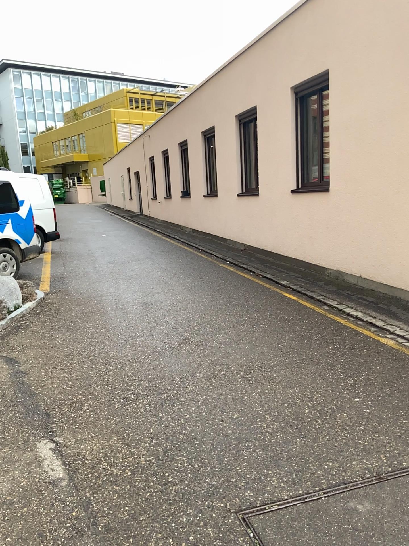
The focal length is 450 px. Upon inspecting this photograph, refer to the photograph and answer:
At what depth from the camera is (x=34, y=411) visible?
315 cm

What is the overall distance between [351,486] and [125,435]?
135 centimetres

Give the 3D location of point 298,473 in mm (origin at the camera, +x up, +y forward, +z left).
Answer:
(-1109, 2436, -509)

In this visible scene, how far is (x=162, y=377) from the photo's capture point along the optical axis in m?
3.67

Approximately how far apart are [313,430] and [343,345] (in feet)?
5.44

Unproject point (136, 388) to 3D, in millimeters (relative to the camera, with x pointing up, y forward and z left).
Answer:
(-931, 3484, 517)

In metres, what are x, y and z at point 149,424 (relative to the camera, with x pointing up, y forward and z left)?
(-1.03, 2.96, 0.36)

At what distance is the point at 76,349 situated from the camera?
4.29 meters

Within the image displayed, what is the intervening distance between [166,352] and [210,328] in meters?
0.75

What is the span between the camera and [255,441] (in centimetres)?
275

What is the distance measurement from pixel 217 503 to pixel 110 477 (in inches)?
23.7

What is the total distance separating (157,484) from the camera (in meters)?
2.38

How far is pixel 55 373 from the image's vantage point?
3771 millimetres

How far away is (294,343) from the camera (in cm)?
438

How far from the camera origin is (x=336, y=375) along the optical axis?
12.0ft

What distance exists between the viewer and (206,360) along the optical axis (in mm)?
4004

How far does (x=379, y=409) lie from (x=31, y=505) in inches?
88.1
